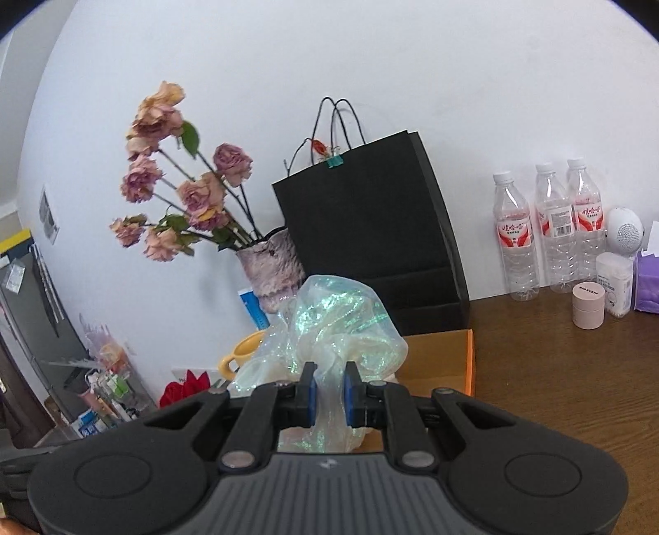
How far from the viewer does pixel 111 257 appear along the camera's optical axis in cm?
108.3

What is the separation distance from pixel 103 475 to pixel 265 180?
65.4 centimetres

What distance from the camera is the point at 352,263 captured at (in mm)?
492

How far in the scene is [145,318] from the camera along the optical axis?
1163mm

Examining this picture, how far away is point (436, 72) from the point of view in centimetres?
39.0

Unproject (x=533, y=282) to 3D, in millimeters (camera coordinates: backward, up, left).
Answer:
(-448, 26, -354)

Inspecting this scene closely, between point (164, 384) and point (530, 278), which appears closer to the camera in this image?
point (530, 278)

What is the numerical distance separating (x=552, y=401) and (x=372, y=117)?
519mm

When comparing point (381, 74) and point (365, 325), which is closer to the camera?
point (365, 325)

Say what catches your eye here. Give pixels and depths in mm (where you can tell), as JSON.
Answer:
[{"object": "white speaker", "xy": [624, 235]}, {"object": "rose", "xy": [185, 389]}, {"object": "pink jar", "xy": [588, 305], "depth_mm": 316}, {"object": "crumpled iridescent plastic wrap", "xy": [333, 325], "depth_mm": 146}, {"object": "box", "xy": [449, 358], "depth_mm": 382}]

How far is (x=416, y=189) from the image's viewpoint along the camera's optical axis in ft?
1.266

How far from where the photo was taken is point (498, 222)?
44.3 centimetres

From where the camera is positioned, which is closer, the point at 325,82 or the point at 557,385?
the point at 557,385

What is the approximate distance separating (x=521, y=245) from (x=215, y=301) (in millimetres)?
814

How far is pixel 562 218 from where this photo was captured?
0.377m

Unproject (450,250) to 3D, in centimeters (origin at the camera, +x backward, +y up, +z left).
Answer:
(-43.7, 7.1, -18.4)

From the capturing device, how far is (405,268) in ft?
1.486

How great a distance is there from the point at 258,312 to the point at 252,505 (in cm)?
66.3
